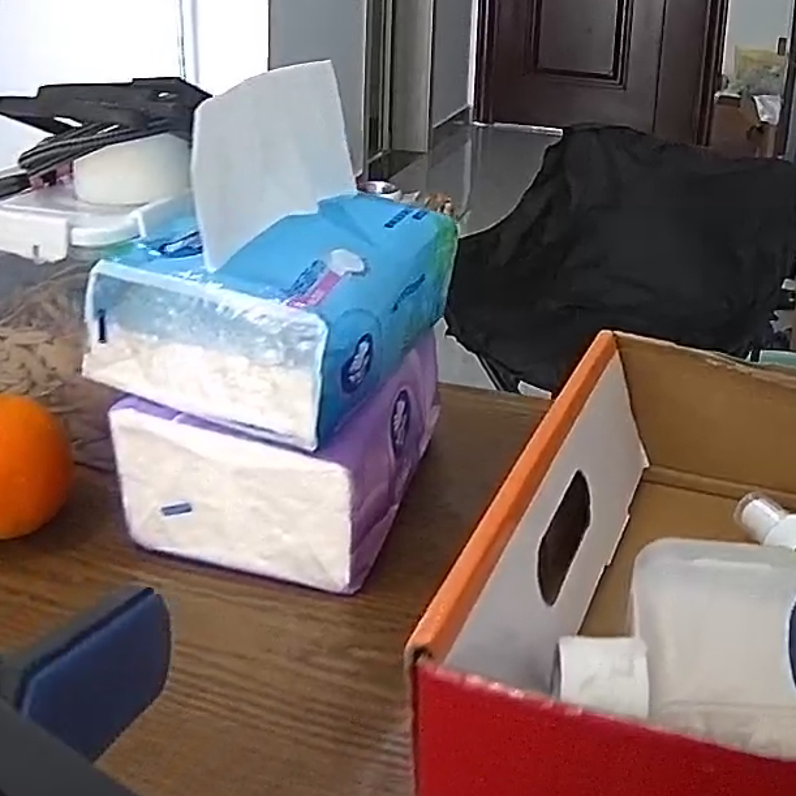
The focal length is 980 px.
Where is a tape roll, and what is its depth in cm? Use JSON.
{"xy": [599, 675], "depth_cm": 26.6}
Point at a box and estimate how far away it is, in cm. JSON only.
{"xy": [650, 446], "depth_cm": 43.9}
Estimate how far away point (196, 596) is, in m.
0.35
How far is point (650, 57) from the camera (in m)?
4.38
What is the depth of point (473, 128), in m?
4.51
